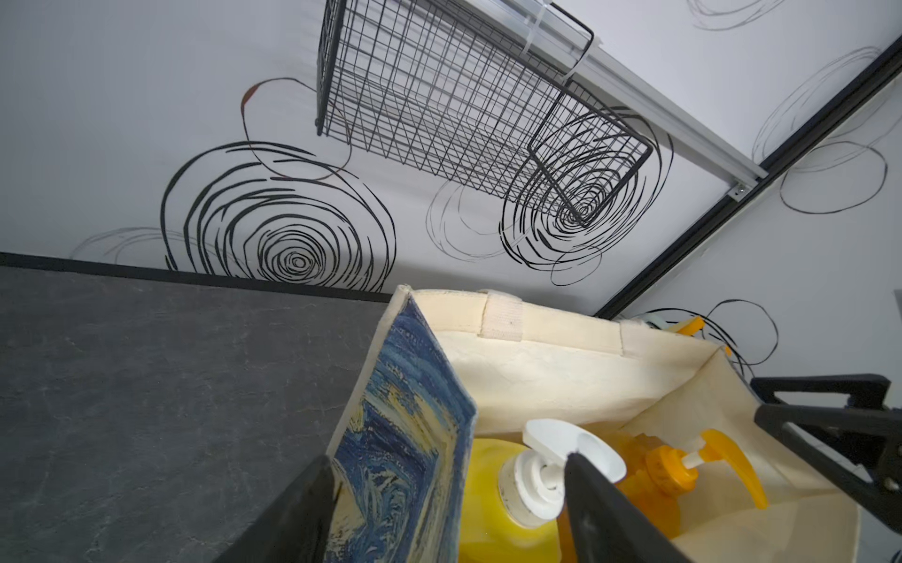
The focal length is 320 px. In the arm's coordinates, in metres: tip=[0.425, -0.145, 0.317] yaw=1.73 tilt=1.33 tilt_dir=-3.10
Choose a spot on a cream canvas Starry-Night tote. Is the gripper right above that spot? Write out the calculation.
Cream canvas Starry-Night tote: at (562, 371)
Spot straight below the gripper: below the image
Offset right in the image ≈ 0.143 m
Offset up in the image ≈ 0.117 m
Image right, in the arm's axes = (cos(yaw), sin(yaw)) = (cos(1.73), sin(1.73)) = (-0.159, 0.987)
Image up, in the arm's axes = (-sin(yaw), cos(yaw)) = (-0.987, -0.159)
Move = offset right * image right + offset up * image up = 0.143 * (-0.159, 0.987) + 0.117 * (-0.987, -0.159) = (-0.138, 0.123) m
New position = tip + move = (0.425, -0.145) + (-0.138, 0.123) = (0.287, -0.022) m
Length of the move = sqrt((-0.138)^2 + 0.123^2) = 0.185 m
Lined up (within 0.02 m)? 0.185 >= 0.02, so no
